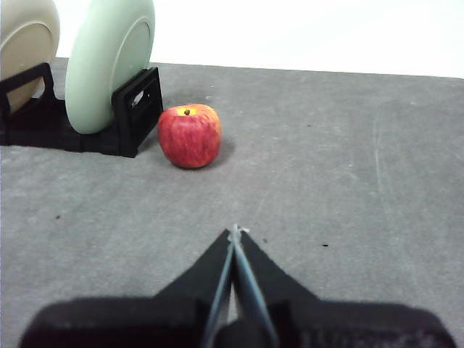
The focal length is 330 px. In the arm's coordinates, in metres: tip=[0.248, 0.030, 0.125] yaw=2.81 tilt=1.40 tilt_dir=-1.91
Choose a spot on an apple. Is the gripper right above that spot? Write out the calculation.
Apple: pixel (190, 135)
Spot straight below the gripper: below the picture
Offset right in the picture ≈ -0.048 m
Offset up in the picture ≈ 0.215 m
Picture right, in the arm's axes = (cos(yaw), sin(yaw)) = (cos(2.81), sin(2.81)) = (-0.946, 0.326)
Picture up, in the arm's axes = (-sin(yaw), cos(yaw)) = (-0.326, -0.946)
Move = offset right * picture right + offset up * picture up = -0.048 * (-0.946, 0.326) + 0.215 * (-0.326, -0.946) = (-0.025, -0.219) m
Goal = tip + move = (0.248, 0.030) + (-0.025, -0.219) = (0.223, -0.189) m
Length of the move = sqrt((-0.025)^2 + (-0.219)^2) = 0.220 m
Lined up (within 0.02 m)? 0.220 >= 0.02, so no
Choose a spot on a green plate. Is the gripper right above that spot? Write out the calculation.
Green plate: pixel (109, 61)
Spot straight below the gripper: below the picture
Offset right in the picture ≈ -0.129 m
Offset up in the picture ≈ 0.242 m
Picture right, in the arm's axes = (cos(yaw), sin(yaw)) = (cos(2.81), sin(2.81)) = (-0.946, 0.326)
Picture up, in the arm's axes = (-sin(yaw), cos(yaw)) = (-0.326, -0.946)
Move = offset right * picture right + offset up * picture up = -0.129 * (-0.946, 0.326) + 0.242 * (-0.326, -0.946) = (0.043, -0.271) m
Goal = tip + move = (0.248, 0.030) + (0.043, -0.271) = (0.291, -0.241) m
Length of the move = sqrt(0.043^2 + (-0.271)^2) = 0.274 m
Lined up (within 0.02 m)? 0.274 >= 0.02, so no
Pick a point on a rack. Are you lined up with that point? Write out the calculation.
Rack: pixel (134, 112)
Spot straight below the gripper: below the picture
Offset right in the picture ≈ -0.123 m
Offset up in the picture ≈ 0.278 m
Picture right, in the arm's axes = (cos(yaw), sin(yaw)) = (cos(2.81), sin(2.81)) = (-0.946, 0.326)
Picture up, in the arm's axes = (-sin(yaw), cos(yaw)) = (-0.326, -0.946)
Move = offset right * picture right + offset up * picture up = -0.123 * (-0.946, 0.326) + 0.278 * (-0.326, -0.946) = (0.026, -0.303) m
Goal = tip + move = (0.248, 0.030) + (0.026, -0.303) = (0.274, -0.273) m
Length of the move = sqrt(0.026^2 + (-0.303)^2) = 0.304 m
Lined up (within 0.02 m)? 0.304 >= 0.02, so no
